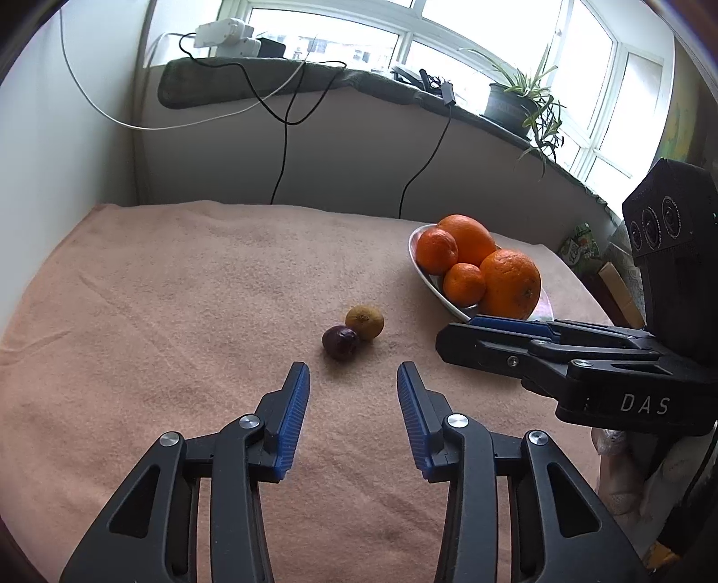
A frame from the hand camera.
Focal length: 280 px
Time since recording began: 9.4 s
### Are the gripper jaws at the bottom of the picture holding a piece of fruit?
No, there is nothing held between those jaws.

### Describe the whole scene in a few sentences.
A pinkish-tan cloth covers a broad flat surface, with two small round items, one dark and one brownish, sitting near the middle and a dish of orange citrus fruit to the right. Black gripper jaws with blue inner pads reach in from the bottom, and another black gripper marked DAS comes in from the right. Behind the surface, a window ledge holds cables, a white plug or adapter and a potted plant.

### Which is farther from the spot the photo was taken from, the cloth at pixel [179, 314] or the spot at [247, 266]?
The spot at [247, 266].

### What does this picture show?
It shows black gripper jaws in front of two small round items on a pinkish cloth, with a dish of orange fruit and a second gripper to the right.

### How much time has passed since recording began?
9.4 seconds

